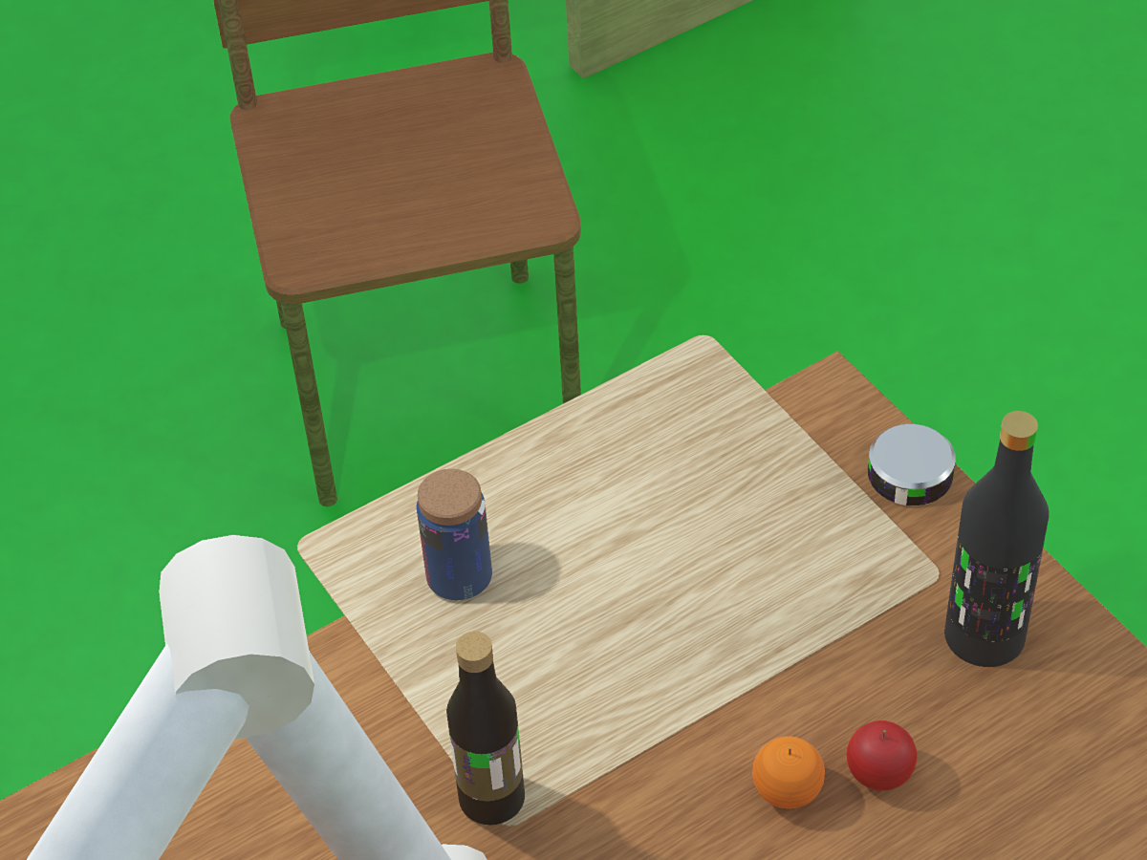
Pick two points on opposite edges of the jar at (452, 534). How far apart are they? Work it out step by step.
Actual size ≈ 6.4 cm
Opposite edges: (420, 538), (488, 530)
Size in the image = √((488 - 420)² + (538 - 530)²) = 68 px
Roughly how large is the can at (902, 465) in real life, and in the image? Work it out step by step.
Actual size ≈ 8.4 cm
Opposite edges: (868, 465), (954, 465)
Size in the image = 954 - 868 = 86 px
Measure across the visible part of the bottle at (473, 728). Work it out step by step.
Actual size ≈ 5.9 cm
Opposite edges: (449, 731), (517, 724)
Size in the image = √((517 - 449)² + (731 - 724)²) = 68 px
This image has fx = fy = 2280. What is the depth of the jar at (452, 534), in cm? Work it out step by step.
Distance = focal length × actual size / size in the image = 2280 × 6.4 / 68 = 214.6 cm
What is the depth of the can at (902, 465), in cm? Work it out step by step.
Distance = focal length × actual size / size in the image = 2280 × 8.4 / 86 = 222.7 cm
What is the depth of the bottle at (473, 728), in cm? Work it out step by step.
Distance = focal length × actual size / size in the image = 2280 × 5.9 / 68 = 197.8 cm
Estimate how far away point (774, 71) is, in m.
4.026
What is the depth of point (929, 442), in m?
2.271
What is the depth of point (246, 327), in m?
3.661
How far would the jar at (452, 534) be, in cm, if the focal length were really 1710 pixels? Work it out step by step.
Distance = focal length × actual size / size in the image = 1710 × 6.4 / 68 = 160.9 cm
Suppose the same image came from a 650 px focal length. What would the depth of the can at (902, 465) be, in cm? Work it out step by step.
Distance = focal length × actual size / size in the image = 650 × 8.4 / 86 = 63.5 cm
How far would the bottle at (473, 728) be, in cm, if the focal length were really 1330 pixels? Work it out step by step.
Distance = focal length × actual size / size in the image = 1330 × 5.9 / 68 = 115.4 cm
